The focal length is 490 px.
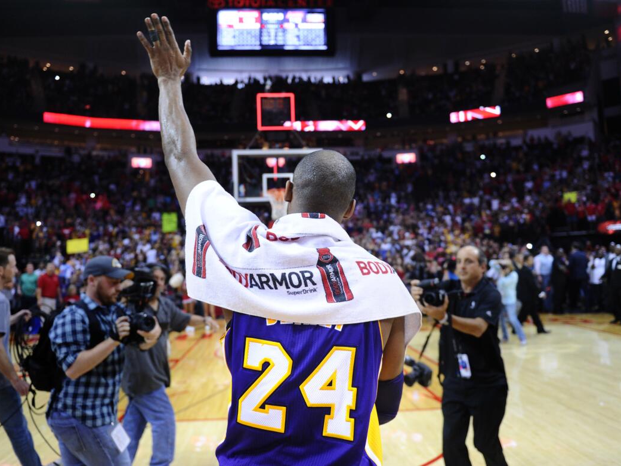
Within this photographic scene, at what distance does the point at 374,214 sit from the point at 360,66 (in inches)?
482

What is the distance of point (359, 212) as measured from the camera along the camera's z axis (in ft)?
78.8

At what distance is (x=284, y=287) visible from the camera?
50.8 inches

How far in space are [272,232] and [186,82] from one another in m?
29.8

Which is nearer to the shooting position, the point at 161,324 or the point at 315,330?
the point at 315,330

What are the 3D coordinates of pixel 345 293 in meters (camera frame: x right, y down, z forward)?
(0.09, 0.16, 1.30)

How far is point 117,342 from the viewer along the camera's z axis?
9.52 feet

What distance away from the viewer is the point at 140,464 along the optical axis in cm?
473

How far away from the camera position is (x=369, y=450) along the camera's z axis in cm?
136

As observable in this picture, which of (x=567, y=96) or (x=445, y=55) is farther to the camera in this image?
(x=445, y=55)

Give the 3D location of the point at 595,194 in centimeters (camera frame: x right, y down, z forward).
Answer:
(1144, -153, 1993)

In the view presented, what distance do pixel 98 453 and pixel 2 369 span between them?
4.05 feet

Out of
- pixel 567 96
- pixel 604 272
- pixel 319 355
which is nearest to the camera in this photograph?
pixel 319 355

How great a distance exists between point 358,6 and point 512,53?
11.8m

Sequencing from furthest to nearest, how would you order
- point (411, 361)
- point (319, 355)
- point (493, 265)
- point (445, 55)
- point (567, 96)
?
point (445, 55) > point (567, 96) > point (493, 265) > point (411, 361) > point (319, 355)

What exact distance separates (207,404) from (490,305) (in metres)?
4.32

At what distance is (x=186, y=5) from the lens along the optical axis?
21130mm

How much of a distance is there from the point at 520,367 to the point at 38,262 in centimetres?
1508

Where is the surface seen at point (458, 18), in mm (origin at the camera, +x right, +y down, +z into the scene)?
(8028, -11665, 26768)

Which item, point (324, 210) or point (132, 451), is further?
point (132, 451)

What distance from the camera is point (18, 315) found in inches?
156

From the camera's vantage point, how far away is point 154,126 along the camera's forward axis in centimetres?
2711

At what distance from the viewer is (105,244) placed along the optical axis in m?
17.6
